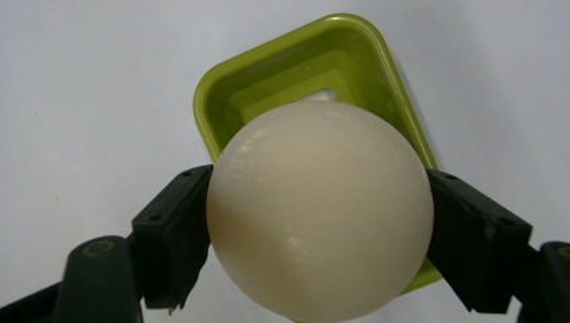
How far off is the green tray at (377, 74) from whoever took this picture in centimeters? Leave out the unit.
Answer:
13.6
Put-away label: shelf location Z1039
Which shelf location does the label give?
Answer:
The label gives shelf location Z1039.
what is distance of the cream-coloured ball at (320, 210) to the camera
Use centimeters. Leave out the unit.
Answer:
7.6
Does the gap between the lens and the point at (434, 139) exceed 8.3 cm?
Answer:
Yes
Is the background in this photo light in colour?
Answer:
Yes, it is light.
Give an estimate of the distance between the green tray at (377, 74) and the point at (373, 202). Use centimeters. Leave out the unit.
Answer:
8.2
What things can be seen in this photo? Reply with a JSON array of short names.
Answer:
["cream-coloured round object", "green tray", "black gripper fingers", "pale surface"]
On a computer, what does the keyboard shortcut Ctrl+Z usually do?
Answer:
Undoes the last action
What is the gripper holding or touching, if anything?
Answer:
A smooth, cream-coloured round object
